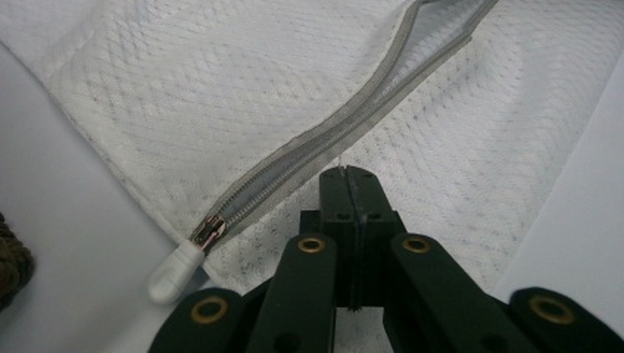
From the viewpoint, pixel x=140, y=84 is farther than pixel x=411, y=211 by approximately 2.5 cm.
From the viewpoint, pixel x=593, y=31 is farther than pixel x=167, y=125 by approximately 3.7 cm.
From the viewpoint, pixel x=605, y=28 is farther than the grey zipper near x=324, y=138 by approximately 5.4 cm.
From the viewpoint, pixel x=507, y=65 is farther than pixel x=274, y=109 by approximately 2.1 cm.
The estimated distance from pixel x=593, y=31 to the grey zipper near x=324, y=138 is 16.7 cm.
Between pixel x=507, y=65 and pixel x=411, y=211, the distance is 10.2 cm.
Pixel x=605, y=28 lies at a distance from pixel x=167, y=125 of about 22.8 cm.
